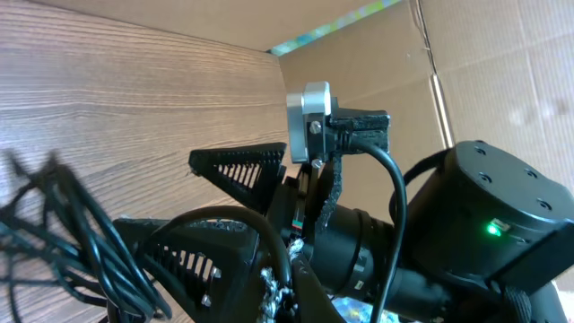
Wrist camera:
The scene depth at pixel x=340, y=45 is 868 millimetres.
The scene depth at pixel x=358, y=100 is 874 millimetres.
The scene depth at pixel x=439, y=278 is 173 millimetres.
